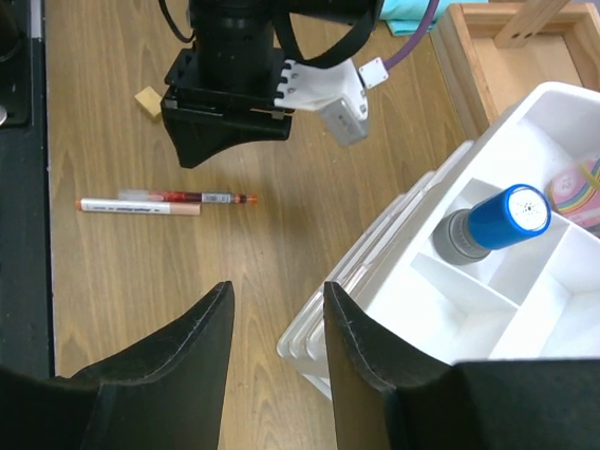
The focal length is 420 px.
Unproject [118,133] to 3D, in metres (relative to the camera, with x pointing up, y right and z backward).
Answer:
(0.099, -0.197, -0.449)

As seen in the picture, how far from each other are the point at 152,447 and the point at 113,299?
0.372m

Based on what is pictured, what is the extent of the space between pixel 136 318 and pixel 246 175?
18.9 centimetres

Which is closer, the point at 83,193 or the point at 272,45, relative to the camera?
the point at 272,45

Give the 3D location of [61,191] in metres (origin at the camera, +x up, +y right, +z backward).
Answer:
(0.034, -0.244, -0.418)

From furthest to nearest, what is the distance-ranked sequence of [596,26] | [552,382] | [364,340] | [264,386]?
1. [596,26]
2. [264,386]
3. [364,340]
4. [552,382]

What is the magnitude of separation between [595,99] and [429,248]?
0.147 meters

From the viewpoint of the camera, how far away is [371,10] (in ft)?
0.779

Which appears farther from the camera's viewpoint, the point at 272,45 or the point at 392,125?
the point at 392,125

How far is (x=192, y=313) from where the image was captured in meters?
0.112

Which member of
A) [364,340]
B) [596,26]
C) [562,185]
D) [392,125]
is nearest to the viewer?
[364,340]

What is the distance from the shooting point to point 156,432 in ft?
0.220

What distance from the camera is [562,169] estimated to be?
29.4 cm

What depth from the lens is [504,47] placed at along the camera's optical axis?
595 millimetres

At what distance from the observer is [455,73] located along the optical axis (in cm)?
53.8

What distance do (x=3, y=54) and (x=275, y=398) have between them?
455mm

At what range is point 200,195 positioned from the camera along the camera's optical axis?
440 mm

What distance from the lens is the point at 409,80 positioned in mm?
551

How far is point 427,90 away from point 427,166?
111 mm

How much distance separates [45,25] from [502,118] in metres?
0.490

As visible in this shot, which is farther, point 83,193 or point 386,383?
point 83,193

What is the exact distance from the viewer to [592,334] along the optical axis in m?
0.227

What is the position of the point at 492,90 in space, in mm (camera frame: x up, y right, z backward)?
(183, 263, -570)
